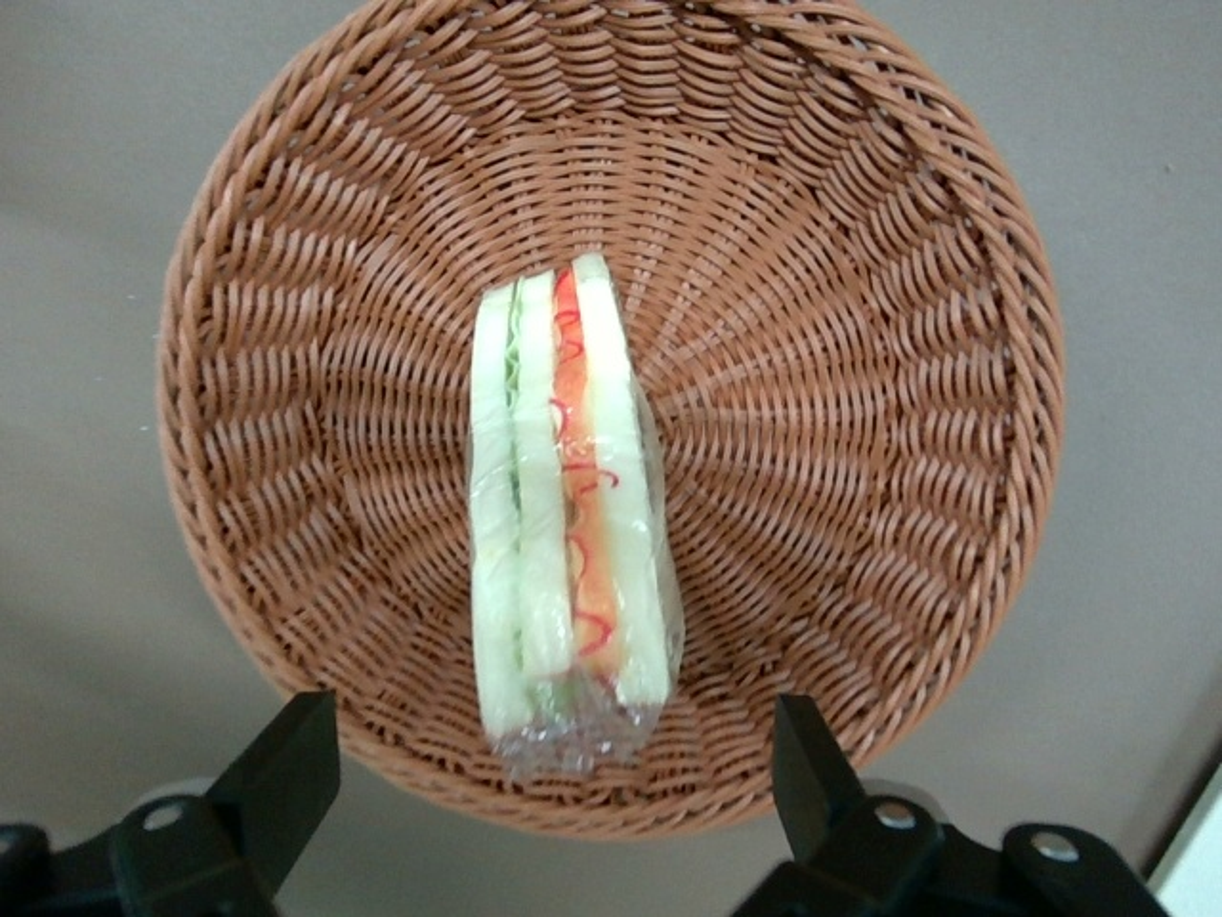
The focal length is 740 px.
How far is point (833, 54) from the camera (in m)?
0.207
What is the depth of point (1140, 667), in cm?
30.2
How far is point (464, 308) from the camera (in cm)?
27.0
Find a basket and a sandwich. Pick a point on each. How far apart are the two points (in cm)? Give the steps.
Basket: at (879, 383), depth ≈ 26.8 cm
Sandwich: at (569, 526), depth ≈ 19.5 cm
Offset in the image plane ≈ 11.7 cm
Depth offset = 26.8 - 19.5 = 7.3 cm
Total distance = √(offset in the image plane² + depth offset²) = √(11.7² + 7.3²) = 13.8 cm
